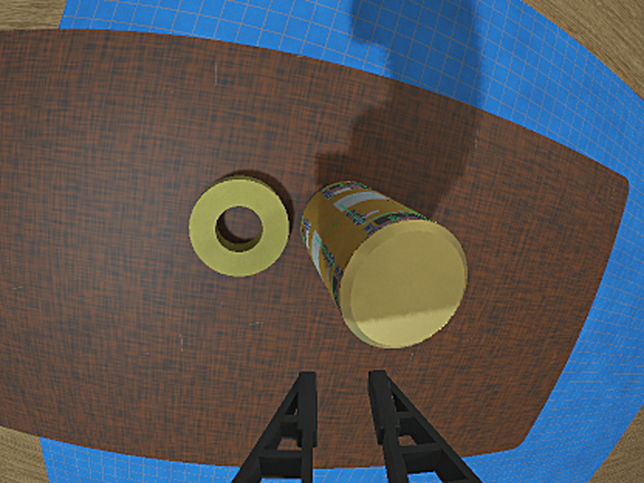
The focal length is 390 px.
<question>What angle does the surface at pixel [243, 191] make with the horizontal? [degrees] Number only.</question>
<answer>0</answer>
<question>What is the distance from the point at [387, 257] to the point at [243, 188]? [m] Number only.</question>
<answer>0.120</answer>
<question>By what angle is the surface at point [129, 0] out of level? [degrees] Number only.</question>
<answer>0</answer>
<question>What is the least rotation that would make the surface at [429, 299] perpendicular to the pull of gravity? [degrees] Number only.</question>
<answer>0</answer>
